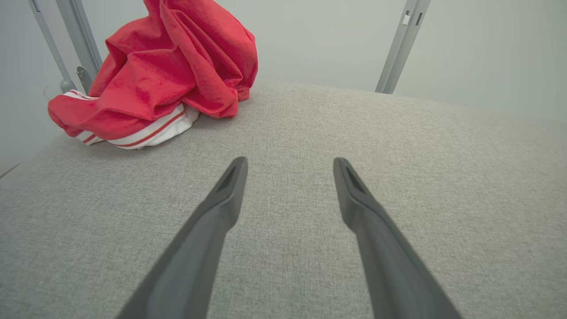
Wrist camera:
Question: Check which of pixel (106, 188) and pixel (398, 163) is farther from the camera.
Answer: Pixel (398, 163)

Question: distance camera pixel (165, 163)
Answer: 21.1 cm

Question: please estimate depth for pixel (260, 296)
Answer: 13.8 cm

